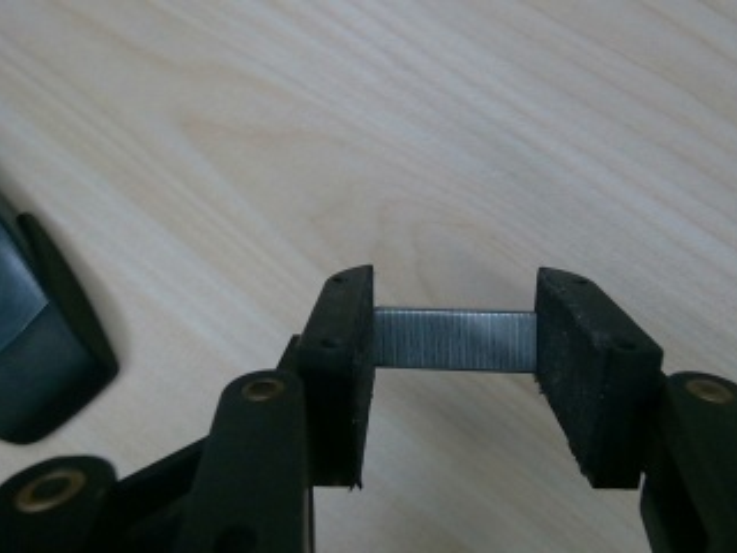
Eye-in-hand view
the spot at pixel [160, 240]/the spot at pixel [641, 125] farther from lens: The spot at pixel [160, 240].
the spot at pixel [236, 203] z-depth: 169 millimetres.
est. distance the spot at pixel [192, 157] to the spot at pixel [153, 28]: 51 millimetres.
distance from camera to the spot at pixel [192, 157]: 173 millimetres.
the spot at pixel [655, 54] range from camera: 151 millimetres.
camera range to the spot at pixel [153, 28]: 182 millimetres.
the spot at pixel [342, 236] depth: 161 millimetres.
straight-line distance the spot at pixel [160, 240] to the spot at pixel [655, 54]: 171 millimetres.
